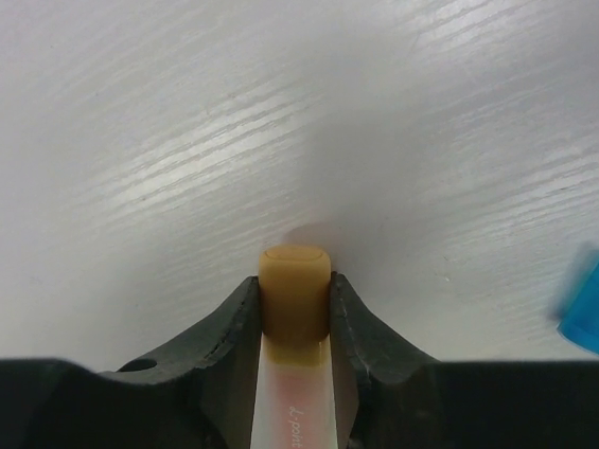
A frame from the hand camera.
How far away does the surface at (407, 295) sit from the point where this was shot?
0.148m
What's the z-distance of the surface at (197, 97) from the camera?
0.137m
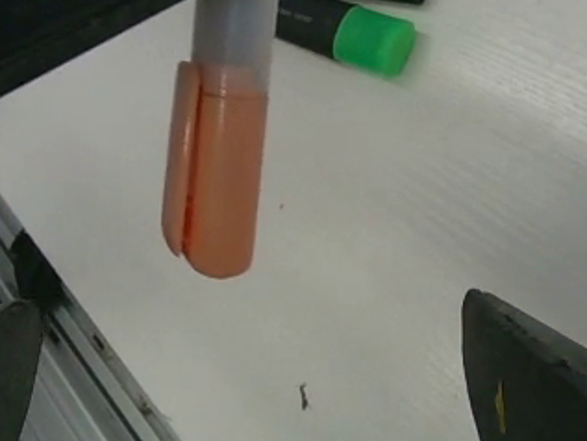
How far away does the surface at (321, 256) sit from the point where this was shot?
0.343m
What's the z-distance of the surface at (491, 299) from the camera?
0.136m
